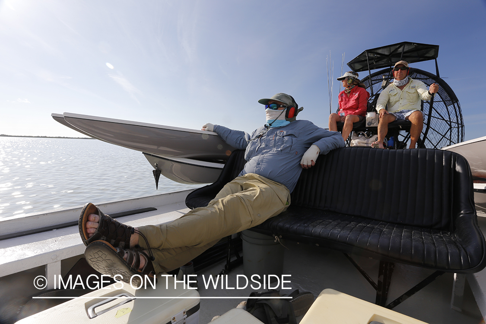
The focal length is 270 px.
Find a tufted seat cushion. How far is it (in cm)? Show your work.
Position in the image: (381, 238)
Endpoints: (253, 228), (482, 255)
Span in the image = √((482 − 253)² + (255 − 228)²) = 231 px
True span ≈ 97.6 cm
Distance from the camera = focal length × true span / span in the image = 270 × 97.6 / 231 = 114.1 cm
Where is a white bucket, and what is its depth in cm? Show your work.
Position in the image: (261, 255)
Endpoints: (246, 230), (275, 280)
Span in the image = √((275 − 246)² + (280 − 230)²) = 58 px
True span ≈ 31.5 cm
Distance from the camera = focal length × true span / span in the image = 270 × 31.5 / 58 = 146.6 cm
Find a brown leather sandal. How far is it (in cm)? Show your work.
Position in the image: (119, 265)
Endpoints: (84, 250), (155, 275)
Span in the image = √((155 − 84)² + (275 − 250)²) = 75 px
True span ≈ 25.3 cm
Distance from the camera = focal length × true span / span in the image = 270 × 25.3 / 75 = 91.1 cm
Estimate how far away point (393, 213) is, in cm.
138.1
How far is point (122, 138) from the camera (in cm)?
194.5
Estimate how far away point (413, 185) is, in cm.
137.5
